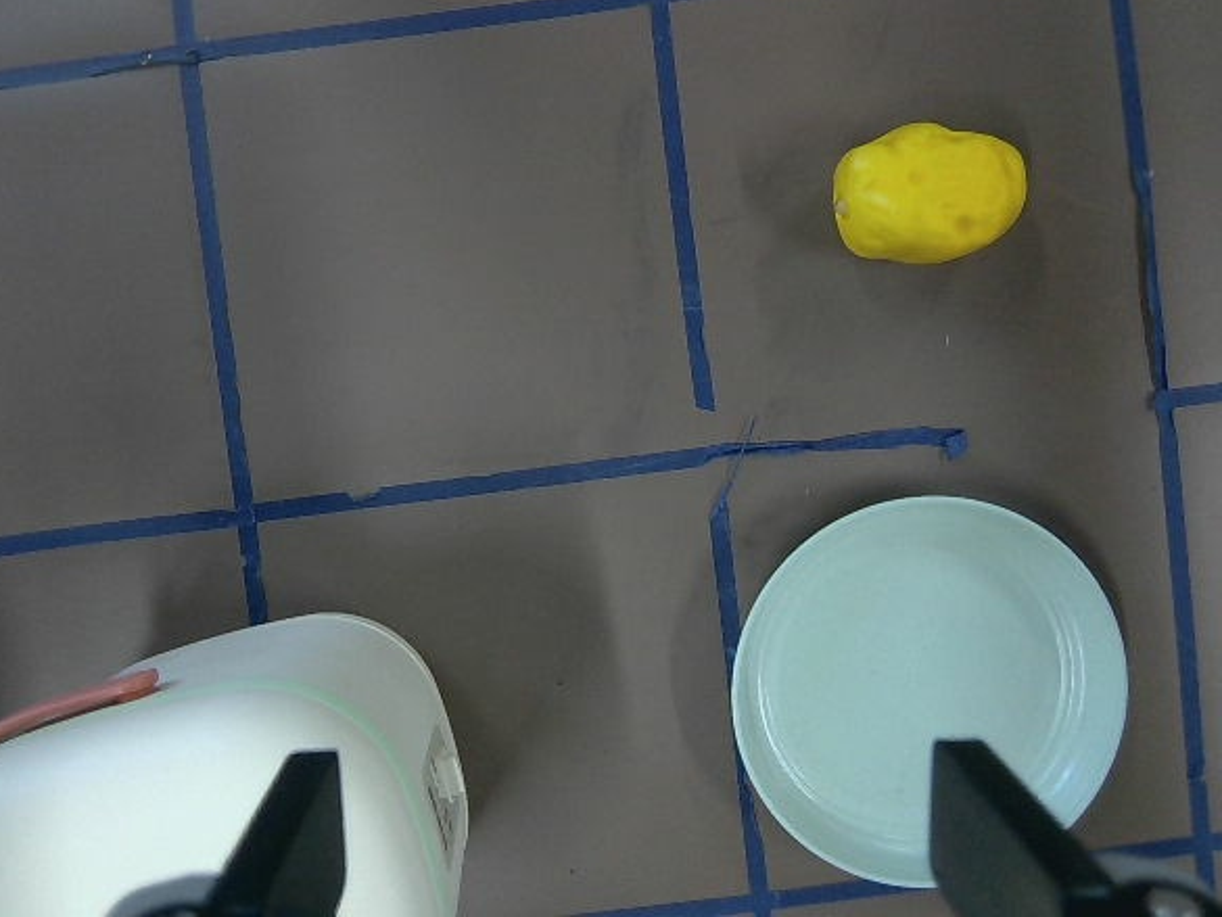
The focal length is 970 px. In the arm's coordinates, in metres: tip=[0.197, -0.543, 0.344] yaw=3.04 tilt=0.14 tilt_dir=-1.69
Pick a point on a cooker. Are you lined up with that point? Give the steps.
Cooker: pixel (180, 771)
Going straight down, the gripper lands at: (582, 545)
Gap right in the picture ~ -0.140 m
Gap up in the picture ~ -0.055 m
Picture right, in the arm's axes = (cos(yaw), sin(yaw)) = (cos(3.04), sin(3.04)) = (-0.995, 0.101)
Picture up, in the arm's axes = (-sin(yaw), cos(yaw)) = (-0.101, -0.995)
Move = gap right * picture right + gap up * picture up = -0.140 * (-0.995, 0.101) + (-0.055) * (-0.101, -0.995) = (0.145, 0.041) m
Goal = tip + move = (0.197, -0.543) + (0.145, 0.041) = (0.342, -0.502) m
Distance to move = sqrt(0.145**2 + 0.041**2) = 0.151 m
Lined up (within 0.02 m)? 0.151 >= 0.02, so no
